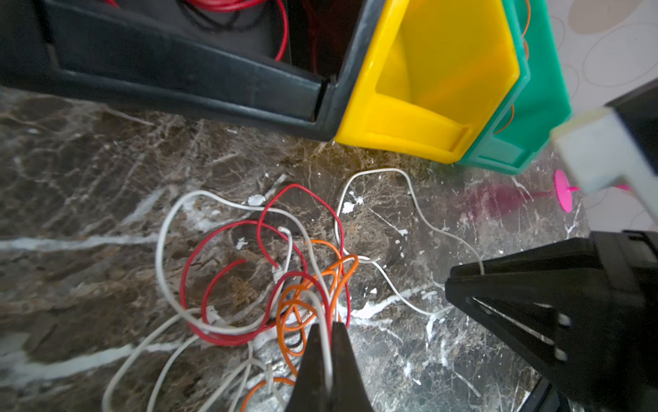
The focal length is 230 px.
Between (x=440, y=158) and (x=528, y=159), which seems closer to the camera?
(x=440, y=158)

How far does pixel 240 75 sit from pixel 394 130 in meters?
0.091

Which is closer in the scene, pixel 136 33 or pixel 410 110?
pixel 136 33

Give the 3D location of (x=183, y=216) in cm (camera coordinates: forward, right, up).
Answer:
(11.0, -6.8, -0.5)

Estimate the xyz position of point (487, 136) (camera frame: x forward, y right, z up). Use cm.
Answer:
(17.8, 12.5, 5.0)

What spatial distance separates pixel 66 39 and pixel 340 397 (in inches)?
4.88

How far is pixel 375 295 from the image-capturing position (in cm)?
16.2

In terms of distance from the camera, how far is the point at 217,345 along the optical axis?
0.356 ft

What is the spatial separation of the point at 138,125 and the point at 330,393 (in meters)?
0.128

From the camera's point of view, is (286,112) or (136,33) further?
(286,112)

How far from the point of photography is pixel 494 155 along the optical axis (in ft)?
0.678

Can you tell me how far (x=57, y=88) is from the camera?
7.3 centimetres

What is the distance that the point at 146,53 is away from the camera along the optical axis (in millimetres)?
78

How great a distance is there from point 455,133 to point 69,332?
0.229 metres

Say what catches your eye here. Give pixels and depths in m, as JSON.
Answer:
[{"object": "marble tabletop", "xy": [89, 178], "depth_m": 0.095}]

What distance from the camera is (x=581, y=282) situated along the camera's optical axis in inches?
4.51

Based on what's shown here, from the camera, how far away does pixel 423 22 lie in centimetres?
20.3

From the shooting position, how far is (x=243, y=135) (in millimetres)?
131
